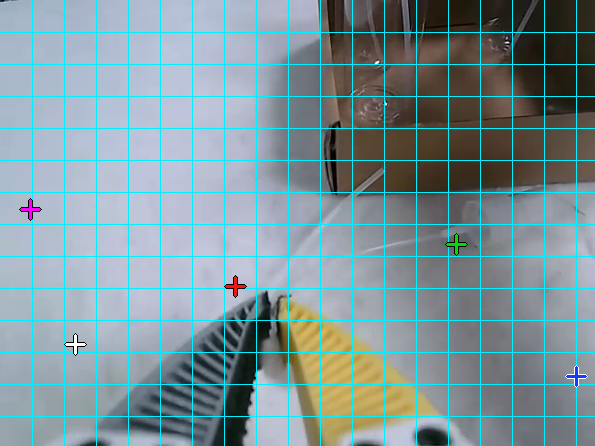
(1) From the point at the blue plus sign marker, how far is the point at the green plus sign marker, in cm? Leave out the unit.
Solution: 7.6
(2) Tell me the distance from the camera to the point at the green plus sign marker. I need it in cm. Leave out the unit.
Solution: 21.7
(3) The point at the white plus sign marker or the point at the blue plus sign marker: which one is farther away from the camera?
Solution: point at the white plus sign marker
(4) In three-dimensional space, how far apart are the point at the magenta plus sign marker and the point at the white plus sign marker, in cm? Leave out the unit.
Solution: 9.5
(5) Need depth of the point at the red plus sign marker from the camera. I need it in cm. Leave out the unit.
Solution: 22.4
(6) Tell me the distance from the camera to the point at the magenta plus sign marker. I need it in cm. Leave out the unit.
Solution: 25.6
